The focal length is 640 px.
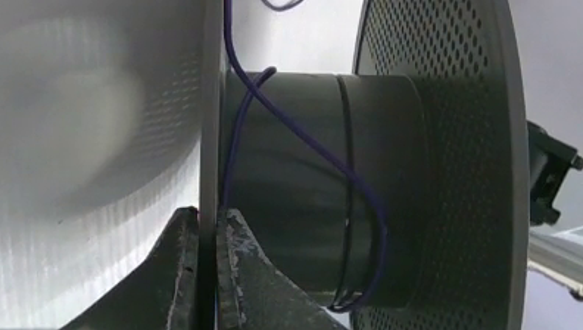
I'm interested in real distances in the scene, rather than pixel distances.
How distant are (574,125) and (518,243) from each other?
28.34 inches

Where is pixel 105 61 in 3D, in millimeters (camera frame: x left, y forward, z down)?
(71, 235, -39)

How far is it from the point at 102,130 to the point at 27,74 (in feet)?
0.166

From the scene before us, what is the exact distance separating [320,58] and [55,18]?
230 mm

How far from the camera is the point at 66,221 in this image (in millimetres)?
254

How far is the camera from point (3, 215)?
22.0cm

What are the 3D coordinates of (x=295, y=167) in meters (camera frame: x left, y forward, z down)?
(0.000, 0.177, 0.000)

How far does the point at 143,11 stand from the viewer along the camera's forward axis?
24.3 cm

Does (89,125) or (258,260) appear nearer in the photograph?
(258,260)

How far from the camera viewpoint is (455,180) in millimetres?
164

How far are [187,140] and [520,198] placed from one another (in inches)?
7.85

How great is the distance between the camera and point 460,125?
16.1 cm

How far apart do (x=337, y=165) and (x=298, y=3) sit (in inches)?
7.66

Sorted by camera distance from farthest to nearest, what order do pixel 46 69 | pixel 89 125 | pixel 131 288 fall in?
pixel 89 125 > pixel 46 69 > pixel 131 288

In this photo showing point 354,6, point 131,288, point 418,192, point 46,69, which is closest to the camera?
point 131,288

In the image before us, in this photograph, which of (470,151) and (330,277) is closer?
(470,151)

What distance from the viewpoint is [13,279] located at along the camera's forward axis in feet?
0.784

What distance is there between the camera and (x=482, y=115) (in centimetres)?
15.0

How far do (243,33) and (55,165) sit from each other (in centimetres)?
12.4

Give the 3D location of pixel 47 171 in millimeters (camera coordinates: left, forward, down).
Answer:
(92, 232, 3)

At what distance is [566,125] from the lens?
0.800 metres

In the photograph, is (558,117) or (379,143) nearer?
(379,143)

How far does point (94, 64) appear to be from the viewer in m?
0.230
